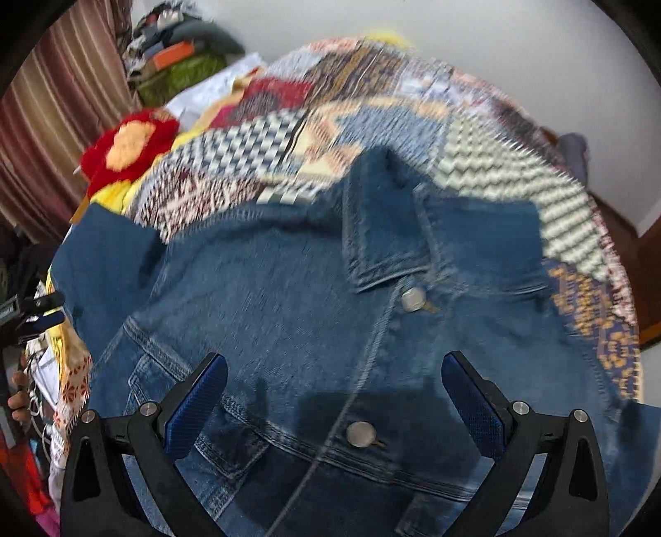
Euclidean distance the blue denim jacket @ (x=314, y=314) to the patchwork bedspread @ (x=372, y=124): 8.5 inches.
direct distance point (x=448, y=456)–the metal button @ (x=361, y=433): 2.5 inches.
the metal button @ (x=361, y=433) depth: 5.2 inches.
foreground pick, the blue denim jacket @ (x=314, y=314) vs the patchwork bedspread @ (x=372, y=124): The blue denim jacket.
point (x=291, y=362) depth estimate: 6.4 inches.
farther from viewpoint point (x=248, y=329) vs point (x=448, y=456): Point (x=248, y=329).
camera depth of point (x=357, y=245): 6.9 inches.
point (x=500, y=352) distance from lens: 6.0 inches.
